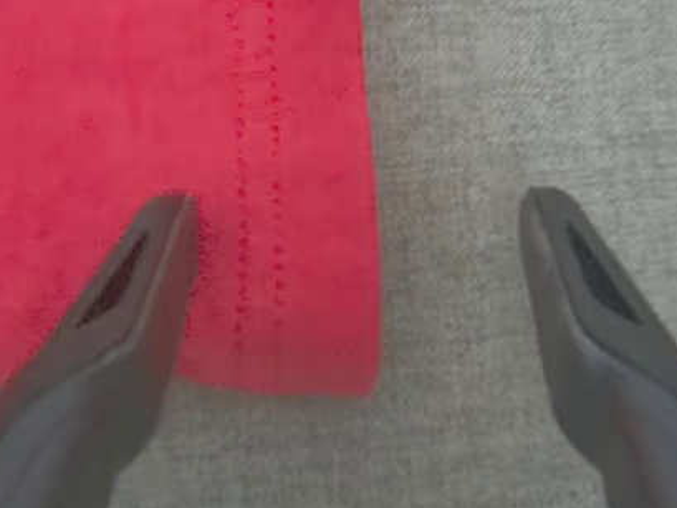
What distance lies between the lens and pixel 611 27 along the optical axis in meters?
0.121

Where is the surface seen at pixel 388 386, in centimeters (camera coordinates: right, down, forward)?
(0.7, 1.8, 11.6)

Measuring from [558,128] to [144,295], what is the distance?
0.065 m

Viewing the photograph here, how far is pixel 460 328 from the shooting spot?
11.6cm

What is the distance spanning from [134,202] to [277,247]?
0.022 metres

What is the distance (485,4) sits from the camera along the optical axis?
0.399 ft

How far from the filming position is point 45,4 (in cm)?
12.6

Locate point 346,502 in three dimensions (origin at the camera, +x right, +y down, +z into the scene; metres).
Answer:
(0.001, 0.034, 0.115)

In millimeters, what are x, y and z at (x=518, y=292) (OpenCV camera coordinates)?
(26, 5, 117)

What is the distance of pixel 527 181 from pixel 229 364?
0.166ft

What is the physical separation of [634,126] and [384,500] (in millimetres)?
65

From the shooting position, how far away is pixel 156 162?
0.122 m

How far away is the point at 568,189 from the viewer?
11.8 centimetres

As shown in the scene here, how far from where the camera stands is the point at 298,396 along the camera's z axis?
0.383 feet

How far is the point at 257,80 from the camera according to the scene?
12.2 centimetres

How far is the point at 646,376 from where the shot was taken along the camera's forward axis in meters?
0.078

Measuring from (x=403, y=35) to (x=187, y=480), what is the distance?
0.234 ft
